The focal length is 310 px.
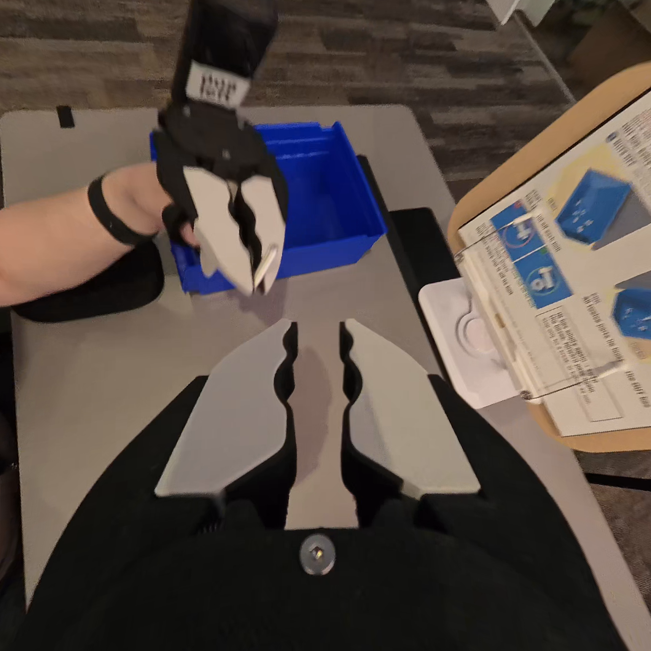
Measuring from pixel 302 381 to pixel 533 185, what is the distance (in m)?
0.37

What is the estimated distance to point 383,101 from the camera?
187.5 cm

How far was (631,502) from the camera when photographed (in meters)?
1.29

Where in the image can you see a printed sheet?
(589, 291)

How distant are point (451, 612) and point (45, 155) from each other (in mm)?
705

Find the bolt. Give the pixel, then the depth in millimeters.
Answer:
(267, 263), 203 millimeters

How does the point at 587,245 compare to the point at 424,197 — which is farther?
the point at 424,197

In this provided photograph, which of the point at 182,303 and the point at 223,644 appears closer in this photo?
the point at 223,644

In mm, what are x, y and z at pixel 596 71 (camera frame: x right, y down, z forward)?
(2015, -1884, 2421)

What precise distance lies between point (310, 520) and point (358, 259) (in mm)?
400

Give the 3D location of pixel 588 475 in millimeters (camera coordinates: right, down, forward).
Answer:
(739, 426, 851)

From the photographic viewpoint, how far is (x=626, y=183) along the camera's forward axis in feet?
0.98

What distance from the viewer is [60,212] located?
0.31 metres

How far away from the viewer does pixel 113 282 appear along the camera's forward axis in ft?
1.39

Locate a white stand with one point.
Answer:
(455, 354)

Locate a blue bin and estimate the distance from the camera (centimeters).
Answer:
(368,212), 47.8 centimeters

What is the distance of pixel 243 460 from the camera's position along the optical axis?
68 mm

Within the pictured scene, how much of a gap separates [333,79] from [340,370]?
2.01m

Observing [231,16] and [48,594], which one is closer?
[48,594]

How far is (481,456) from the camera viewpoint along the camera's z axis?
0.07 meters

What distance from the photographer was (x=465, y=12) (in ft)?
8.07
